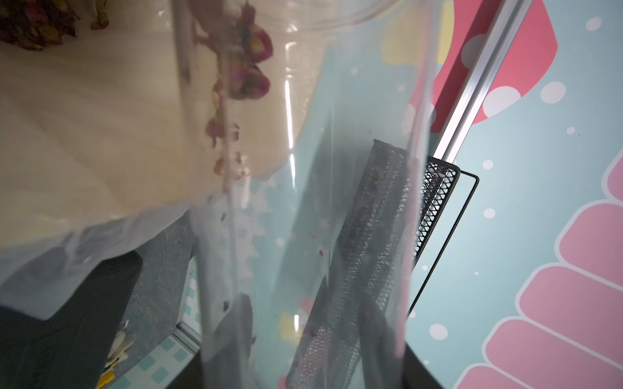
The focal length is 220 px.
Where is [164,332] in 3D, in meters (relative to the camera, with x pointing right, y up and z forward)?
(-0.372, -0.351, 0.569)

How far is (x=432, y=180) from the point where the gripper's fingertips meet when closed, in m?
0.18

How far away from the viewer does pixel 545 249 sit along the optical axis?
1.128 ft

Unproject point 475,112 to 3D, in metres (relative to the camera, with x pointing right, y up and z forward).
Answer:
(0.242, 0.102, 0.311)

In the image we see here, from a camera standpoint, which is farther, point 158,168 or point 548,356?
point 548,356

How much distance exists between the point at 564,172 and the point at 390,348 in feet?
1.44

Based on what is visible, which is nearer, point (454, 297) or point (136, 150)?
point (136, 150)

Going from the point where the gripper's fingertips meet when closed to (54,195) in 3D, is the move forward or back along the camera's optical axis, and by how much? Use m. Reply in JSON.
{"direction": "back", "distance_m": 0.036}

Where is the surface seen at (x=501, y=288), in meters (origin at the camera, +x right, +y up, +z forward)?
(0.334, -0.161, 0.374)

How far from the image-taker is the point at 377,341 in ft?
0.24

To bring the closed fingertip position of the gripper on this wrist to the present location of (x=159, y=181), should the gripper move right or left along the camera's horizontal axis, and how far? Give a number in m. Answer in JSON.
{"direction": "left", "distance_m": 0.061}

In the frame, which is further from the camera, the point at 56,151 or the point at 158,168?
the point at 158,168

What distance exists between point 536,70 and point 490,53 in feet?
0.26

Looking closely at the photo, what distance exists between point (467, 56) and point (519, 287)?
362 millimetres

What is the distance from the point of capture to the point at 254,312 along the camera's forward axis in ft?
0.26

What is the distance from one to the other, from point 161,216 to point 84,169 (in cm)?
2.7

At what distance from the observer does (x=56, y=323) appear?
260 mm

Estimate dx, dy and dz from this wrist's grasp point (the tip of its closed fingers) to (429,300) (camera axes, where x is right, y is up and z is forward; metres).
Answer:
(0.235, -0.148, 0.321)

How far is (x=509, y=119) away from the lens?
33.2 cm

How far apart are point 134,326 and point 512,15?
2.715ft

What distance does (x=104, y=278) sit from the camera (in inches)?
11.49

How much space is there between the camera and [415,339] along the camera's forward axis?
43.7 cm

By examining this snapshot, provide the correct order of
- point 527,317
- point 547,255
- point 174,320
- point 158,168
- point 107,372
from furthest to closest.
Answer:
1. point 174,320
2. point 107,372
3. point 527,317
4. point 547,255
5. point 158,168

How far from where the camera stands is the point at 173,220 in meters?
0.10

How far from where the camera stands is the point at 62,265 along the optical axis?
2.53 inches

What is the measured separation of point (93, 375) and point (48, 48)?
43.0 centimetres

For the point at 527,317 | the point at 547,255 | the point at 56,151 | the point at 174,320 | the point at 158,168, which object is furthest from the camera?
the point at 174,320
